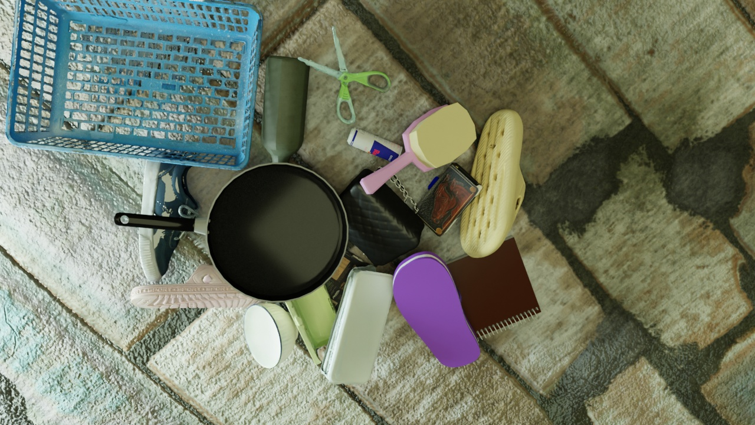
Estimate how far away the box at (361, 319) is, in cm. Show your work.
Opposite edges: (376, 271), (342, 384)
True span ≈ 20.6 cm
Span in pixels = √((376 - 342)² + (384 - 271)²) = 118 px
Focal length ≈ 540 px
Distance from the camera = focal length × true span / span in pixels = 540 × 20.6 / 118 = 94.3 cm
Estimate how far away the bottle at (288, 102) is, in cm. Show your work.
Opposite edges: (288, 57), (281, 162)
True span ≈ 17.7 cm
Span in pixels = √((288 - 281)² + (162 - 57)²) = 105 px
Distance from the camera = focal length × true span / span in pixels = 540 × 17.7 / 105 = 91.0 cm
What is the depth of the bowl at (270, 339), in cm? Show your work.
Opposite edges: (269, 302), (269, 368)
True span ≈ 12.0 cm
Span in pixels = 368 - 302 = 66 px
Distance from the camera = focal length × true span / span in pixels = 540 × 12.0 / 66 = 98.2 cm
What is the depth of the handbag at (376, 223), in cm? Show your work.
Opposite edges: (347, 185), (412, 250)
True span ≈ 16.4 cm
Span in pixels = √((412 - 347)² + (250 - 185)²) = 92 px
Distance from the camera = focal length × true span / span in pixels = 540 × 16.4 / 92 = 96.3 cm
